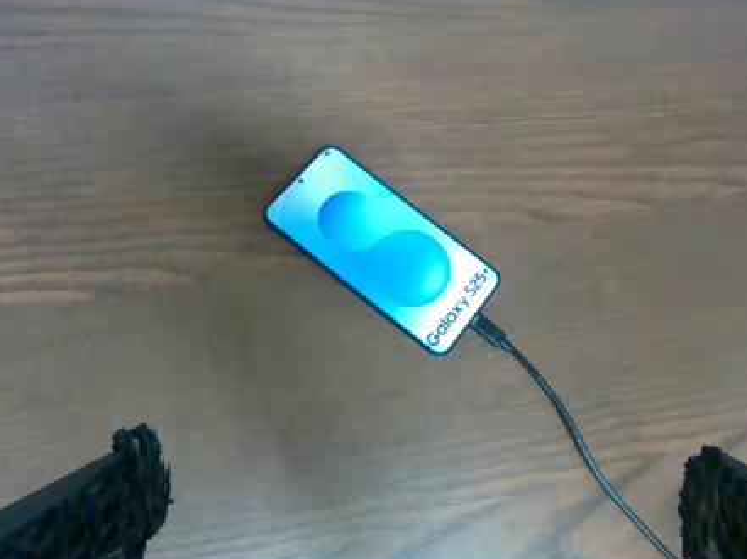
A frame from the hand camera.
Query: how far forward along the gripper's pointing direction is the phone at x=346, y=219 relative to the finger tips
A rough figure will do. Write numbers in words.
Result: two hundred eighty-eight millimetres
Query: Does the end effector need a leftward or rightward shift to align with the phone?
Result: left
